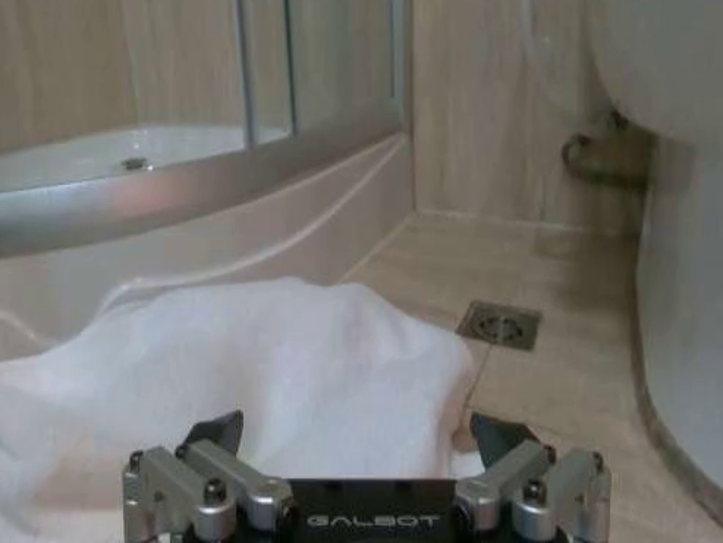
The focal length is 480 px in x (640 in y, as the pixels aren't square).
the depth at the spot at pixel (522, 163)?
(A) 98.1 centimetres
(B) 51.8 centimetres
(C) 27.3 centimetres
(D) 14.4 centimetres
A
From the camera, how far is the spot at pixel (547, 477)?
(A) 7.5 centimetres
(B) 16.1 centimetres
B
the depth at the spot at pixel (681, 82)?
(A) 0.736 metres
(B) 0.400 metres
B
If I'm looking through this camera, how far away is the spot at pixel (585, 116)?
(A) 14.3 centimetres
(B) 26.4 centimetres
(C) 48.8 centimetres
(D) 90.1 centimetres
D
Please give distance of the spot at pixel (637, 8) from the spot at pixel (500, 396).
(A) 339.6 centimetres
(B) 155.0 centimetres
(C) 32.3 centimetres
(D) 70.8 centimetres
C
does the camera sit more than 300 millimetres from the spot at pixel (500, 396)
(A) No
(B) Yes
B
